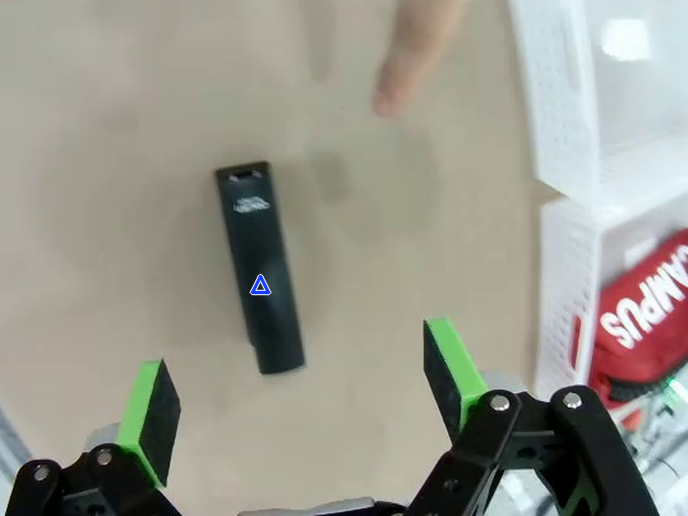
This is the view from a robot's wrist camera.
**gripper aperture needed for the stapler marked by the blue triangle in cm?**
Roughly 2.9 cm.

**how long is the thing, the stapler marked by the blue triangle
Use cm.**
Roughly 11.9 cm.

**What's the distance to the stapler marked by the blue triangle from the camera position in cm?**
Roughly 24.4 cm.

